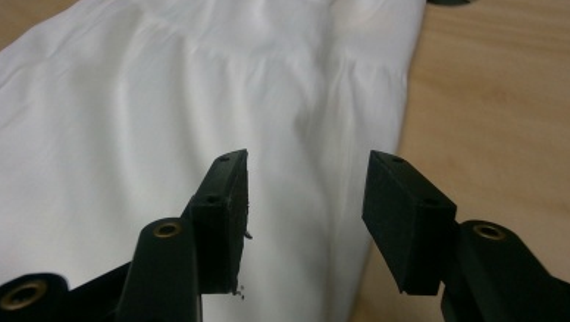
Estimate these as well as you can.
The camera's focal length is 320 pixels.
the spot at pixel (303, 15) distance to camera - 27 cm
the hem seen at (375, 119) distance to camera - 19 cm
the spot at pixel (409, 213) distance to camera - 8 cm
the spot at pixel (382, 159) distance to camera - 10 cm
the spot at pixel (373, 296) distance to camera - 14 cm
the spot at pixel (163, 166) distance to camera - 19 cm
